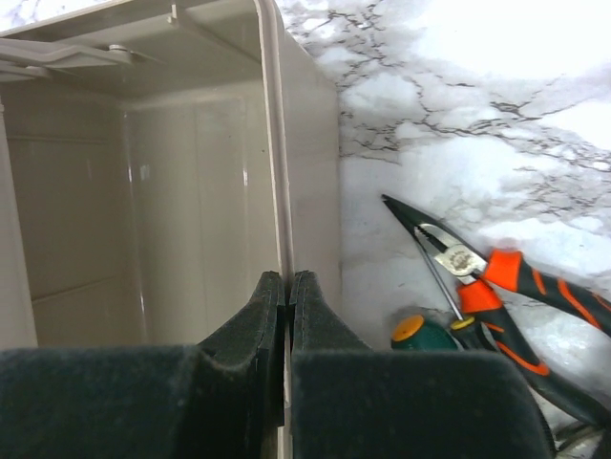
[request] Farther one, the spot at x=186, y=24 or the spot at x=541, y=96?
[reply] The spot at x=541, y=96
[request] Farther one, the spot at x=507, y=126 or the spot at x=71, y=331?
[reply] The spot at x=71, y=331
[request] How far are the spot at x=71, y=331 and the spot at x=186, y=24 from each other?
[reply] Around 0.219 metres
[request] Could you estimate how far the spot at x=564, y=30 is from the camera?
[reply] Around 0.180 metres
